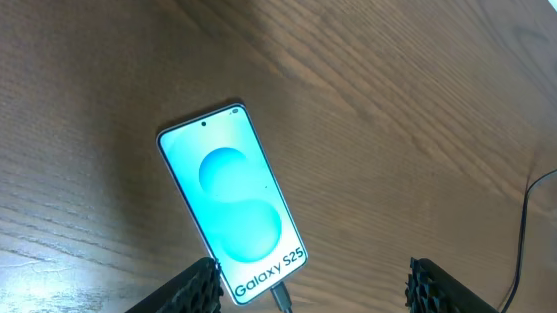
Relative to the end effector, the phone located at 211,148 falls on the left.
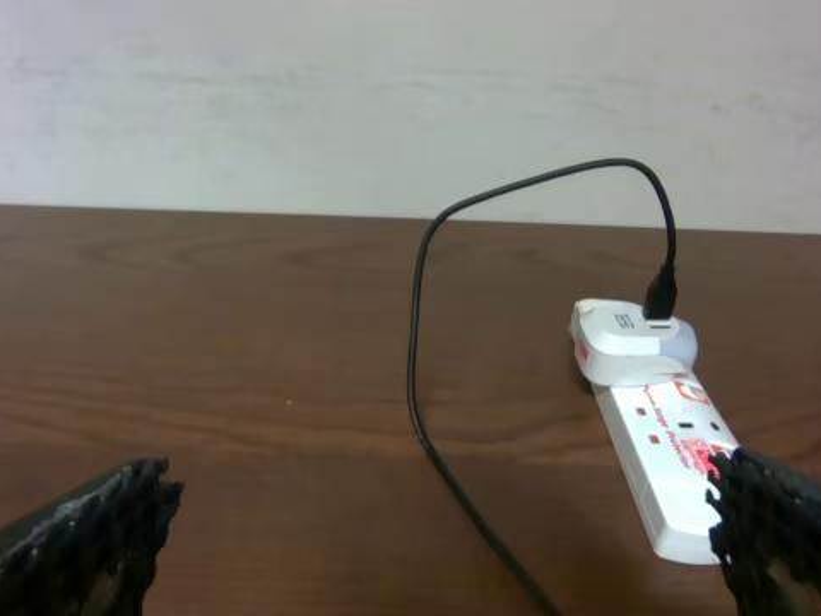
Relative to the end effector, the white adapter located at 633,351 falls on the right.
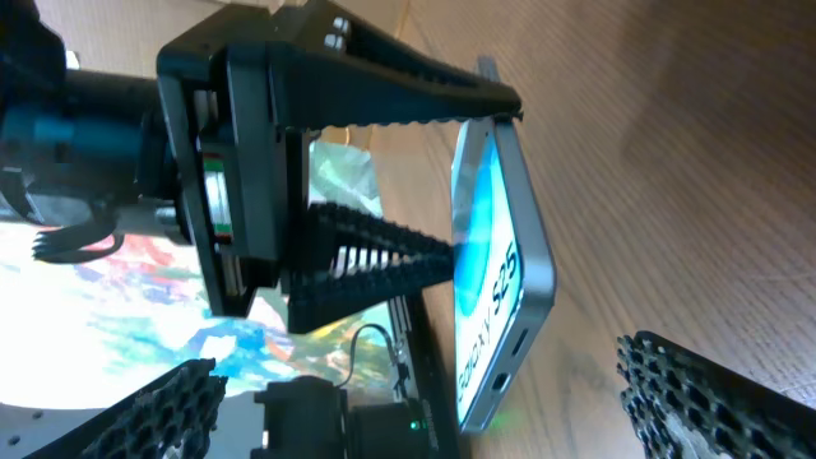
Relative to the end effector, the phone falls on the right.
